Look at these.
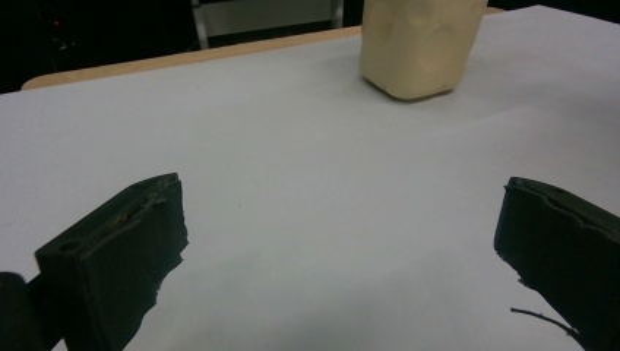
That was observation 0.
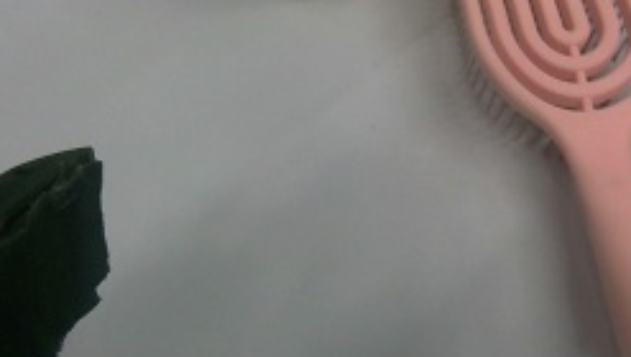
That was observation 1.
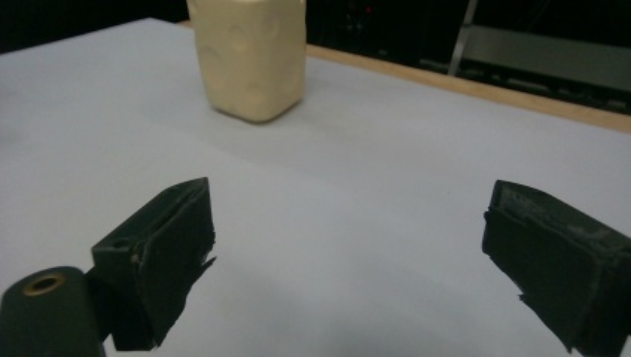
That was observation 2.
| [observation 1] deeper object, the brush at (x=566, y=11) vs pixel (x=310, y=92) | pixel (x=310, y=92) |
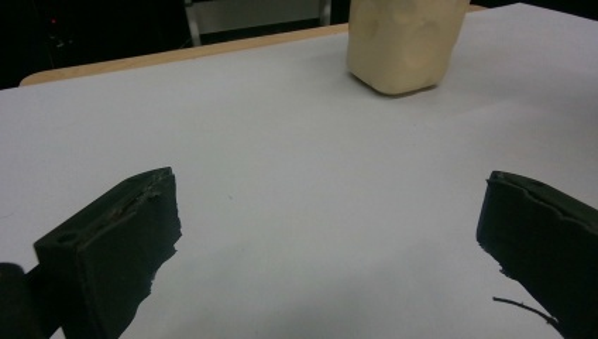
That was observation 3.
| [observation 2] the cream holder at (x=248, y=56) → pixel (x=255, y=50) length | 0.8 cm |
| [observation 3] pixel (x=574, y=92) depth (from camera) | 30.5 cm |
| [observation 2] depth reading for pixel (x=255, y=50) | 26.2 cm |
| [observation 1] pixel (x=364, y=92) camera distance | 21.9 cm |
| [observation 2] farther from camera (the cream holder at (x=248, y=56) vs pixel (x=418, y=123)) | pixel (x=418, y=123) |
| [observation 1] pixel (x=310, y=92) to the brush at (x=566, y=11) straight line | 9.8 cm |
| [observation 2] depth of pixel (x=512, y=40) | 142.6 cm |
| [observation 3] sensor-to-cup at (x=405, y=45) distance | 25.9 cm |
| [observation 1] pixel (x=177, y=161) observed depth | 21.4 cm |
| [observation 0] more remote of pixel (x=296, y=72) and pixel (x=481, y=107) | pixel (x=296, y=72) |
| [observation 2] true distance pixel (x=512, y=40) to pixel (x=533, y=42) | 8.0 cm |
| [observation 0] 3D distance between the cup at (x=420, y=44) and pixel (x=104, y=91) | 30.5 cm |
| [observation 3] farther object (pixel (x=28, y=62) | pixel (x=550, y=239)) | pixel (x=28, y=62) |
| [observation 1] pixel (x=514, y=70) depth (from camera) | 18.3 cm |
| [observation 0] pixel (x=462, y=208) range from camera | 19.8 cm |
